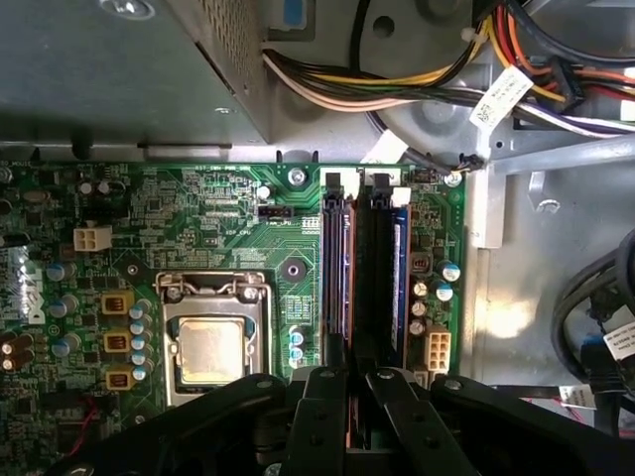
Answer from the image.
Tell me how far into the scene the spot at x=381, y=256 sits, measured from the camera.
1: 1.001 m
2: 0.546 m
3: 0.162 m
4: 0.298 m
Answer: 3
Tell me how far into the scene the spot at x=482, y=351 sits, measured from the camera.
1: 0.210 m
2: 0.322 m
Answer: 1
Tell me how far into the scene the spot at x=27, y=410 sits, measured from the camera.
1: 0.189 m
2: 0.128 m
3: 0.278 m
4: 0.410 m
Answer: 1
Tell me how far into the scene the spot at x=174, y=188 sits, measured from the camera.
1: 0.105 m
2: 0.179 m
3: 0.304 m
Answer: 2
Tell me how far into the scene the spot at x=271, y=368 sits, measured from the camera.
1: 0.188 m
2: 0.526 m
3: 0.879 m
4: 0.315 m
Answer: 1
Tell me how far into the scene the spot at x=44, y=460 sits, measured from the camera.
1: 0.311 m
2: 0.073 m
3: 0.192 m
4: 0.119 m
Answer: 3
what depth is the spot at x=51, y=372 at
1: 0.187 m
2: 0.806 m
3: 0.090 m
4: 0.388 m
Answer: 1
